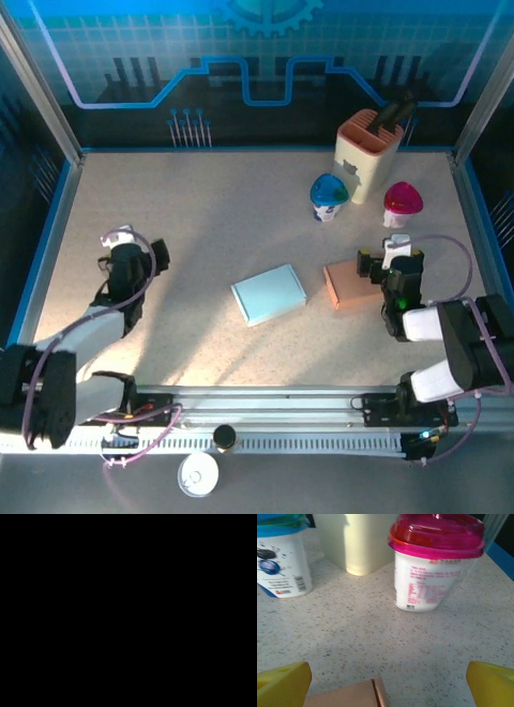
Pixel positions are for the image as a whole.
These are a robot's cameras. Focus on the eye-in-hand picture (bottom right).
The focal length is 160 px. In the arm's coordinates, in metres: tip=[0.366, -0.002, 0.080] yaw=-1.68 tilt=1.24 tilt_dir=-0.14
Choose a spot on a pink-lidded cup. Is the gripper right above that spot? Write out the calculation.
Pink-lidded cup: pixel (433, 567)
Spot straight below the gripper: (384, 687)
Error right in the picture: about 0.045 m
Error up in the picture: about 0.103 m
Picture right, in the arm's axes = (cos(yaw), sin(yaw)) = (cos(-1.68), sin(-1.68)) = (-0.109, -0.994)
Picture up, in the arm's axes = (-sin(yaw), cos(yaw)) = (0.994, -0.109)
Move = error right * picture right + error up * picture up = 0.045 * (-0.109, -0.994) + 0.103 * (0.994, -0.109) = (0.097, -0.056) m
Target = tip + move = (0.366, -0.002) + (0.097, -0.056) = (0.463, -0.058) m
Length of the move = sqrt(0.097^2 + (-0.056)^2) = 0.112 m
Lined up (within 0.02 m)? 0.112 >= 0.02, so no
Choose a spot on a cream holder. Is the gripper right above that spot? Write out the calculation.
Cream holder: pixel (362, 542)
Spot straight below the gripper: (384, 687)
Error right in the picture: about -0.037 m
Error up in the picture: about 0.195 m
Picture right, in the arm's axes = (cos(yaw), sin(yaw)) = (cos(-1.68), sin(-1.68)) = (-0.109, -0.994)
Picture up, in the arm's axes = (-sin(yaw), cos(yaw)) = (0.994, -0.109)
Move = error right * picture right + error up * picture up = -0.037 * (-0.109, -0.994) + 0.195 * (0.994, -0.109) = (0.198, 0.016) m
Target = tip + move = (0.366, -0.002) + (0.198, 0.016) = (0.564, 0.014) m
Length of the move = sqrt(0.198^2 + 0.016^2) = 0.199 m
Lined up (within 0.02 m)? 0.199 >= 0.02, so no
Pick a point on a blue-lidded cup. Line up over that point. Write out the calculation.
Blue-lidded cup: pixel (282, 558)
Spot straight below the gripper: (384, 687)
Error right in the picture: about -0.119 m
Error up in the picture: about 0.126 m
Picture right, in the arm's axes = (cos(yaw), sin(yaw)) = (cos(-1.68), sin(-1.68)) = (-0.109, -0.994)
Picture up, in the arm's axes = (-sin(yaw), cos(yaw)) = (0.994, -0.109)
Move = error right * picture right + error up * picture up = -0.119 * (-0.109, -0.994) + 0.126 * (0.994, -0.109) = (0.138, 0.105) m
Target = tip + move = (0.366, -0.002) + (0.138, 0.105) = (0.504, 0.103) m
Length of the move = sqrt(0.138^2 + 0.105^2) = 0.173 m
Lined up to begin with (within 0.02 m)? 0.173 >= 0.02, so no
